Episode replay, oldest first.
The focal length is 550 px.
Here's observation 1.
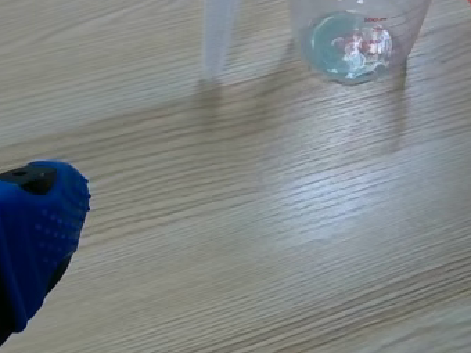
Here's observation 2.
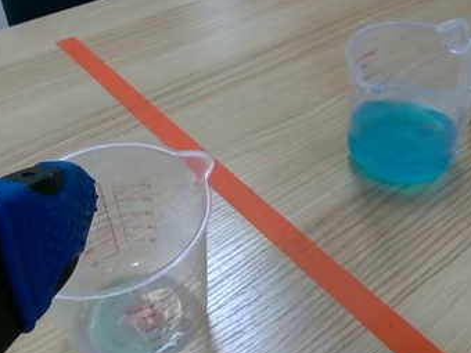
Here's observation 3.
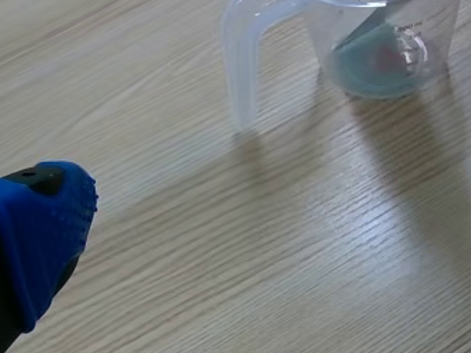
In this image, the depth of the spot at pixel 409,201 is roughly 272 mm.
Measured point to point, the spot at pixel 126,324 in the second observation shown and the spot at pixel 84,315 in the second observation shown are 20 mm apart.
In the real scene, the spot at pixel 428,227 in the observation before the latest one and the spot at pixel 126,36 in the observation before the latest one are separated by 352 mm, point to point.
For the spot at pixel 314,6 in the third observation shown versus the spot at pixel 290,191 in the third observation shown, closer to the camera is the spot at pixel 314,6 in the third observation shown.
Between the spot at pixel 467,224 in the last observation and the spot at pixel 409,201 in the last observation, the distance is 30 mm.
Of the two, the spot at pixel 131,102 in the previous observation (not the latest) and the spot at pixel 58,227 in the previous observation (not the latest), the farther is the spot at pixel 131,102 in the previous observation (not the latest).
